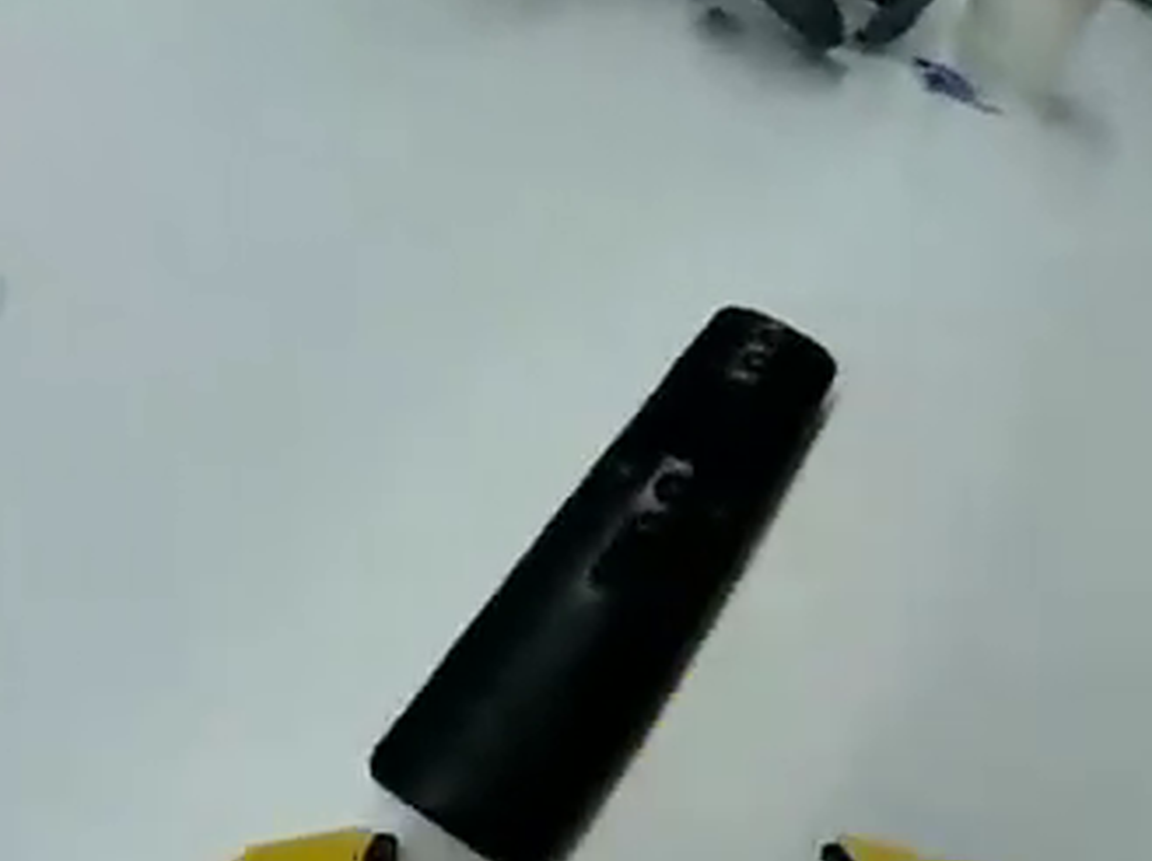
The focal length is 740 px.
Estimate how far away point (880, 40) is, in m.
0.366
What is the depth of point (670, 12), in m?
0.359
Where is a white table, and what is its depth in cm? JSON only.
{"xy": [96, 449], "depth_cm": 16.3}
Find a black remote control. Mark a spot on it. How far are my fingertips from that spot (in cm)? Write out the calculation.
Where the fingertips would meet: pixel (606, 756), depth: about 12.4 cm
Black remote control: pixel (611, 589), depth: about 15.3 cm
Ahead = object depth - fingertip depth = 15.3 - 12.4 = 2.9 cm
Right of the fingertips: about 0.1 cm
Down from the fingertips: about -2.6 cm
Total distance = sqrt(ahead^2 + right^2 + down^2) = sqrt(2.9^2 + 0.1^2 + (-2.6)^2) = 3.9 cm
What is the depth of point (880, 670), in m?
0.163
